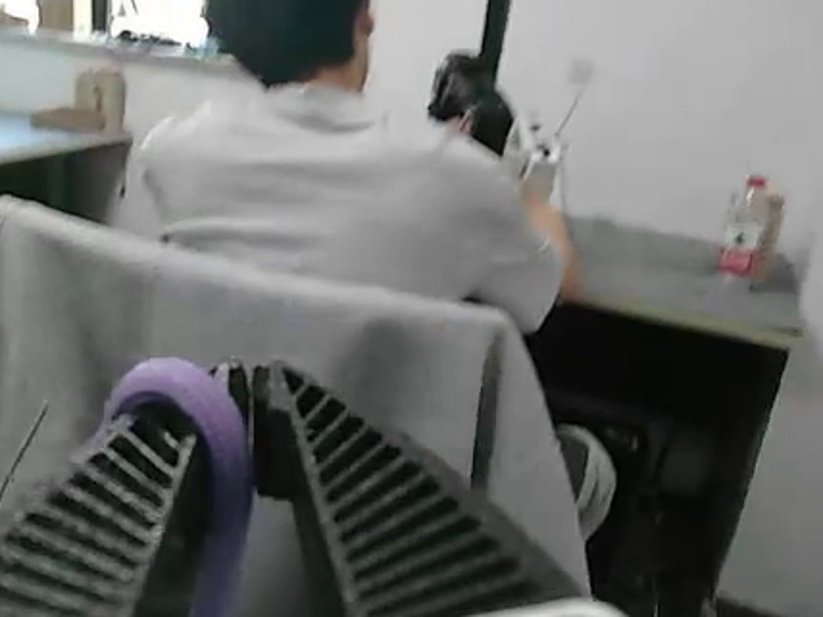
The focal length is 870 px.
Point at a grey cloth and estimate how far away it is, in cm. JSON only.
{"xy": [60, 300], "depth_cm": 71.2}
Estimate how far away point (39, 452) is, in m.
0.727
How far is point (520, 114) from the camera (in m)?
1.830
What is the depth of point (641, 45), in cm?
169.0
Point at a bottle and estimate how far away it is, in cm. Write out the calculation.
Position in the image: (748, 214)
Edge pixels: (732, 276), (760, 176)
Size in the image = sqrt((760 - 732)^2 + (276 - 176)^2) = 104 px
Actual size ≈ 18.2 cm
Depth = focal length * actual size / size in the image = 870 * 18.2 / 104 = 152.2 cm
